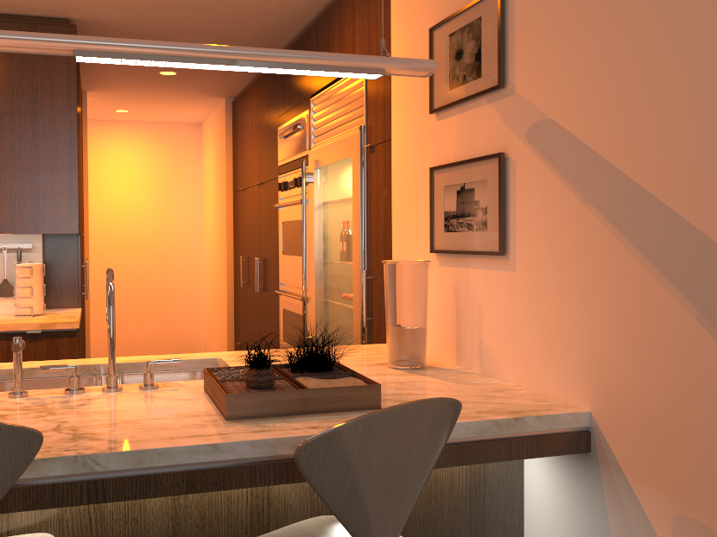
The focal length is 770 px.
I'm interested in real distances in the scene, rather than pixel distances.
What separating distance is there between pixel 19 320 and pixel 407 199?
2296 millimetres

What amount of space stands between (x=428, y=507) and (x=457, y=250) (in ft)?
2.71

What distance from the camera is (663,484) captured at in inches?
65.2

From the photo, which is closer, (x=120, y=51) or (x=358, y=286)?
(x=120, y=51)

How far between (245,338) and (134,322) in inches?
90.6

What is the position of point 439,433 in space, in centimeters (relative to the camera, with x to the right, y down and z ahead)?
(15, 31, 146)

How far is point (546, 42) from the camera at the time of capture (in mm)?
2031

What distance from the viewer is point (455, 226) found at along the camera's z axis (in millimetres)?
2519

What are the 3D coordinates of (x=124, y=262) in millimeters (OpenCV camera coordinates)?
(-2478, -69, 8041)

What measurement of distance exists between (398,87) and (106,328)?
5.90 metres

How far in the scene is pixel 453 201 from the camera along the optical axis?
2.53 metres

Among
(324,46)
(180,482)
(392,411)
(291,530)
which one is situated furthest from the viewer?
(324,46)

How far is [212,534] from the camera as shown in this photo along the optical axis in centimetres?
190

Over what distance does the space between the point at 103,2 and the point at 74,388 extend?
103 inches

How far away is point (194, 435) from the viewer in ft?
5.41

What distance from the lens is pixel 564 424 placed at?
1864 millimetres

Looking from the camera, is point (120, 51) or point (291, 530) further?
point (120, 51)

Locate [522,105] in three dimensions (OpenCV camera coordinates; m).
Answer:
(0.46, -0.46, 2.15)

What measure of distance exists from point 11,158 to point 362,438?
354 centimetres

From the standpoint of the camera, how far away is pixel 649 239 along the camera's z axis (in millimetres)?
1679

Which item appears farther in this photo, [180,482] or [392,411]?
[180,482]

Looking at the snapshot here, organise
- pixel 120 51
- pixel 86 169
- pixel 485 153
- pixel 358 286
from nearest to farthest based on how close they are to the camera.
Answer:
pixel 120 51, pixel 485 153, pixel 358 286, pixel 86 169

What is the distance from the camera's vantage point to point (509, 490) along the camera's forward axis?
2169mm
